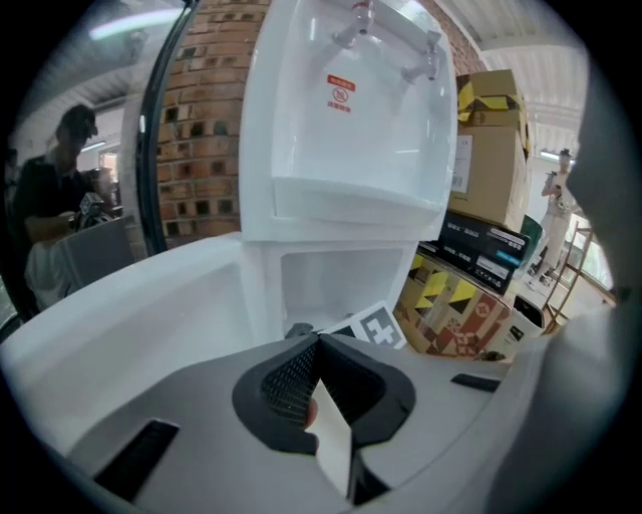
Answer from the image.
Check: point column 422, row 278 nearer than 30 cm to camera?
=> No.
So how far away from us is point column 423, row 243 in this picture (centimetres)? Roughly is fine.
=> 48 cm.
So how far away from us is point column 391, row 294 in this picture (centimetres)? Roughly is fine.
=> 31 cm.
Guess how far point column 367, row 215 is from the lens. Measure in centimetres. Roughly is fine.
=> 14 cm.
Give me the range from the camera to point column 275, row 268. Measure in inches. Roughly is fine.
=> 7 in.
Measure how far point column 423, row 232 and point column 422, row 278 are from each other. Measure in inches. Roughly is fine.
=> 11 in.
